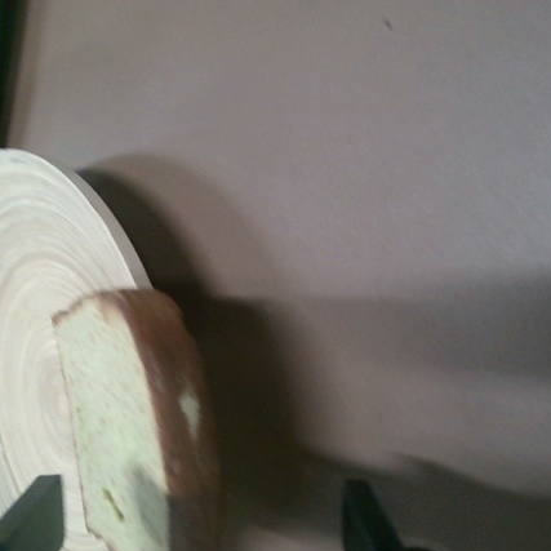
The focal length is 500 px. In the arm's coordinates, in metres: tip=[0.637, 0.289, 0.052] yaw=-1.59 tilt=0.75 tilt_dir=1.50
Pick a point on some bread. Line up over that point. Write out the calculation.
Bread: at (141, 432)
Spot straight below the gripper: (207, 493)
Offset right in the image ≈ -0.014 m
Offset up in the image ≈ 0.022 m
Image right, in the arm's axes = (cos(yaw), sin(yaw)) = (cos(-1.59), sin(-1.59)) = (-0.019, -1.000)
Image up, in the arm's axes = (-sin(yaw), cos(yaw)) = (1.000, -0.019)
Move = offset right * image right + offset up * image up = -0.014 * (-0.019, -1.000) + 0.022 * (1.000, -0.019) = (0.022, 0.014) m
Target = tip + move = (0.637, 0.289) + (0.022, 0.014) = (0.659, 0.303) m
Distance to move = sqrt(0.022^2 + 0.014^2) = 0.026 m
Already lined up (within 0.02 m)? 0.026 >= 0.02, so no
